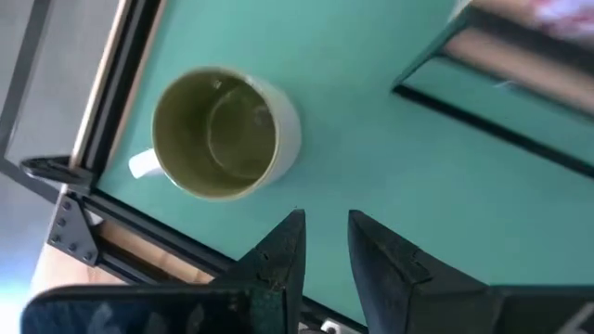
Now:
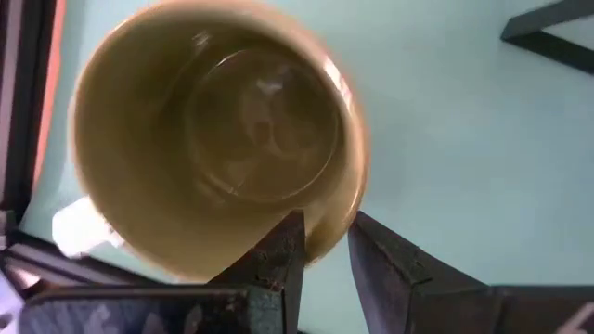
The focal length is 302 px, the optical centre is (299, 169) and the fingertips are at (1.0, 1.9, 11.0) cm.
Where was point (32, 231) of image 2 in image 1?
[104, 188]
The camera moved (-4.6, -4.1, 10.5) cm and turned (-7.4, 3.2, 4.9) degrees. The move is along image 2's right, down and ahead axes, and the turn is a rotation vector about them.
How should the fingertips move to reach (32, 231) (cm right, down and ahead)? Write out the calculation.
In image 1: (104, 188)
Lens distortion: small
With the camera's turn undone = (104, 188) rotated by (7.4, -3.2, -4.9) degrees = (81, 167)
Disparity in y = 167 - 231 = -64 px
Pixels from centre = 167 - 169 = -2 px
Depth = (focal length * move down - pixels from centre * move ahead) / disparity = (302 * (-4.1) - (-2) * 10.5) / (-64) = (-1238.2 - (-21)) / (-64) = -1217.2 / (-64) = 19.0 cm
Right of the camera ≈ -17.0 cm
Down from the camera ≈ 4.0 cm
From the fingertips = (right, down, depth) - fingertips = (-17.0, 4.0, 19.0) - (1.0, 1.9, 11.0) = (-18.0, 2.1, 8.0) cm
If I closed now, would that point be between the fingertips? no
